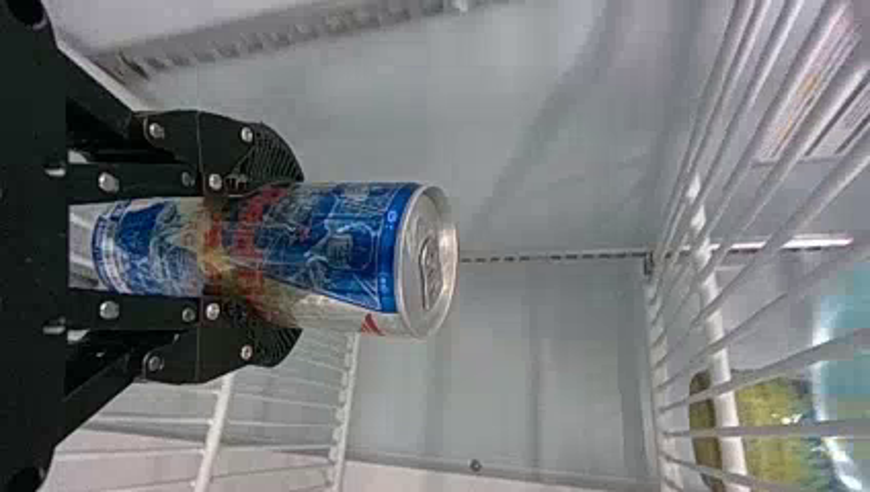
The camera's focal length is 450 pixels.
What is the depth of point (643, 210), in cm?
31.9
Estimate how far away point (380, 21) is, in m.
0.183
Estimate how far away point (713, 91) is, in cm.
19.4
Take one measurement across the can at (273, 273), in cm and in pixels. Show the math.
Real size: about 4.6 cm
Opposite edges: (273, 185), (273, 322)
Size in the image = 322 - 185 = 137 px
